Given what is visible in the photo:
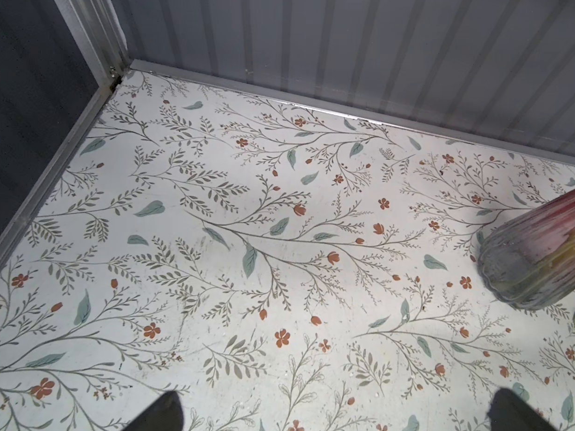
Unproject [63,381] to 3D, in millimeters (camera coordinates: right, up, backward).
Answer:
(-196, -139, -309)

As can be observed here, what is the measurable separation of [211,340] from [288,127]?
0.295m

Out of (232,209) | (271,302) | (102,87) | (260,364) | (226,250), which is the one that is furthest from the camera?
(102,87)

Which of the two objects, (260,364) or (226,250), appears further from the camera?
(226,250)

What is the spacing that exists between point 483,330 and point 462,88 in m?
0.346

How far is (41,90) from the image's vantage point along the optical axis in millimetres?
455

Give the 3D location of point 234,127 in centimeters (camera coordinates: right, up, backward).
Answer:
(-7.2, 11.7, -47.1)

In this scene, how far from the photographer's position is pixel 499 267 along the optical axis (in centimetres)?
33.0

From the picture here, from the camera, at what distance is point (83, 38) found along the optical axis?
50.2 cm

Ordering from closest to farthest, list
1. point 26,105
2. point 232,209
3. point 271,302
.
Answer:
point 271,302 < point 232,209 < point 26,105

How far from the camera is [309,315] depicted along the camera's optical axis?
1.116ft

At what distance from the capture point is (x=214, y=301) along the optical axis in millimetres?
346

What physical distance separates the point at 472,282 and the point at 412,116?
29.3cm

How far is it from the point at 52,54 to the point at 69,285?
0.294 m

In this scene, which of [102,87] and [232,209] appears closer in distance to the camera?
[232,209]

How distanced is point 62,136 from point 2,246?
0.552 feet

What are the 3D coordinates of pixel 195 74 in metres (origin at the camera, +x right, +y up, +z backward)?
(-0.138, 0.206, -0.529)

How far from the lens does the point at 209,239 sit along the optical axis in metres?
0.382

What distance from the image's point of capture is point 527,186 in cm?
44.5

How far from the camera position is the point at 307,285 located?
35.7cm

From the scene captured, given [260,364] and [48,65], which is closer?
[260,364]

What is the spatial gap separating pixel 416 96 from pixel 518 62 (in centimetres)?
14.8

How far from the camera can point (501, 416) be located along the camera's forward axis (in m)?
0.078
